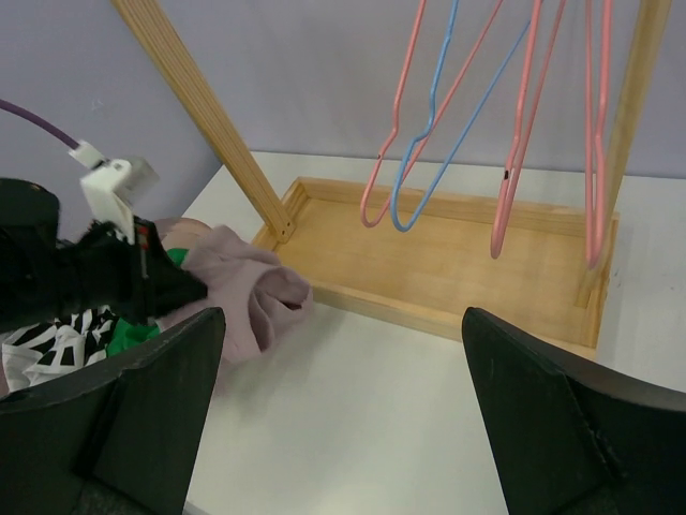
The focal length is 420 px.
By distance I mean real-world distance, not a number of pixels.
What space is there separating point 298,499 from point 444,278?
0.376 meters

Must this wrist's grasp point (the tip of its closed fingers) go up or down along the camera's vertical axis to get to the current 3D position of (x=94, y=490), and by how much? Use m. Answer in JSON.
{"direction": "down", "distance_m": 0.021}

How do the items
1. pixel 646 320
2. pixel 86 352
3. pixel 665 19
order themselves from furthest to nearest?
1. pixel 86 352
2. pixel 646 320
3. pixel 665 19

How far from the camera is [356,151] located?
36.15 inches

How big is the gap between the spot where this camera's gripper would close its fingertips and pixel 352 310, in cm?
53.1

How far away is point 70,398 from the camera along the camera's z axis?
0.234ft

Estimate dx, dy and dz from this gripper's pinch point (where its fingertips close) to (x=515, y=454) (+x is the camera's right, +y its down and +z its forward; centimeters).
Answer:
(4.4, 2.9, -4.4)

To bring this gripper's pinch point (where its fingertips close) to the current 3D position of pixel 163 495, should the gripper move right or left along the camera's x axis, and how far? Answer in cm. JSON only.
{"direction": "left", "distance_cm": 4.3}

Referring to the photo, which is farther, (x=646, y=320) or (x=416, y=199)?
(x=416, y=199)

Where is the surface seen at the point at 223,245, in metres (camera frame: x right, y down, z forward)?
(-0.147, -0.020, 0.497)

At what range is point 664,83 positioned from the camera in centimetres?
56.1

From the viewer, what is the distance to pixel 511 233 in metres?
0.680

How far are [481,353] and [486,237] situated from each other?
59.4 centimetres

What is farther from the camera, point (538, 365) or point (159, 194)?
point (159, 194)

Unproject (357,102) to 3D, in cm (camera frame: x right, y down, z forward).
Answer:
(1.9, -30.6, 80.3)

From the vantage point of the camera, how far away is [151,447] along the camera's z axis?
9.4cm

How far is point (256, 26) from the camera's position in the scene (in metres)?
0.754

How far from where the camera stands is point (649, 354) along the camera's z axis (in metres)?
0.517

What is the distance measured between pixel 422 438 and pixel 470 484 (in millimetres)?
75

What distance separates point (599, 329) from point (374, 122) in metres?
0.536

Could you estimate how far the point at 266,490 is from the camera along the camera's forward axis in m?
0.550

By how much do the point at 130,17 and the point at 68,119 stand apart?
39.9 centimetres

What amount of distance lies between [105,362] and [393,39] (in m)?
0.699

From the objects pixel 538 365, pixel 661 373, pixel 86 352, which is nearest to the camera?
pixel 538 365

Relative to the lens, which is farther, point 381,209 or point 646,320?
point 381,209

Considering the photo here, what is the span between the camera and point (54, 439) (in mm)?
63

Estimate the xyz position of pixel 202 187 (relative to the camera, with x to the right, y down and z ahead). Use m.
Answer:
(-0.374, -0.192, 1.077)
